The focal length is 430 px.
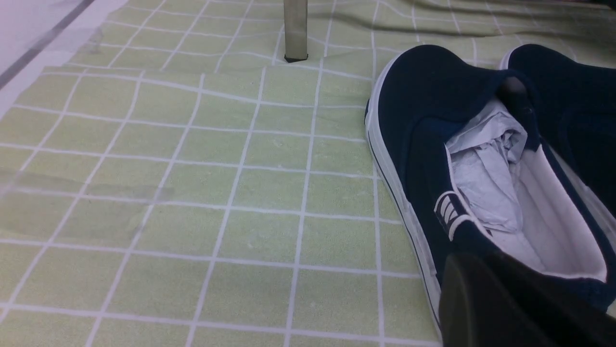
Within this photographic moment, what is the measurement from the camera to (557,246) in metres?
0.219

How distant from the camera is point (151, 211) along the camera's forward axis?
28.2 cm

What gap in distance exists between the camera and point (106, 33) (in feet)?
1.448

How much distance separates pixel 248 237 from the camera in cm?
27.0

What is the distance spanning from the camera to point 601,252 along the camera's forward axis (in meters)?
0.186

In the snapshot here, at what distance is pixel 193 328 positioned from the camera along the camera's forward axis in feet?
0.746

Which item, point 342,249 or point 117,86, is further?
point 117,86

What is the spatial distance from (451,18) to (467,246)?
385 mm

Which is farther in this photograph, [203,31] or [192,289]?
[203,31]

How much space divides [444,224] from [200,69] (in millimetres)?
278

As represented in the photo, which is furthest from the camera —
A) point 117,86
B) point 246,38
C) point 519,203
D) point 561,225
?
point 246,38

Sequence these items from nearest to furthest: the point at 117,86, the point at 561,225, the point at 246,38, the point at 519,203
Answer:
the point at 561,225, the point at 519,203, the point at 117,86, the point at 246,38

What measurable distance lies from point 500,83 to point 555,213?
8.4 centimetres

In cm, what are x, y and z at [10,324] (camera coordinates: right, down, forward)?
(-15.4, 7.5, 22.4)

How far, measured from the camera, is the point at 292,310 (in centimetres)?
23.7

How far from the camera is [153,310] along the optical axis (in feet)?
0.766

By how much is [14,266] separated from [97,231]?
4.6cm

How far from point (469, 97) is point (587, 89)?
9.7 cm

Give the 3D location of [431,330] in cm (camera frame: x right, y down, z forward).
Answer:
(6.4, 8.0, 23.1)

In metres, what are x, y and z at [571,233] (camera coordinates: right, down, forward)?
(0.125, 0.026, 0.208)

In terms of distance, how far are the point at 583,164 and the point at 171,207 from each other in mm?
273

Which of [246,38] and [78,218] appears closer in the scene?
[78,218]

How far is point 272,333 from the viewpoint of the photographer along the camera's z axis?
22.7 centimetres
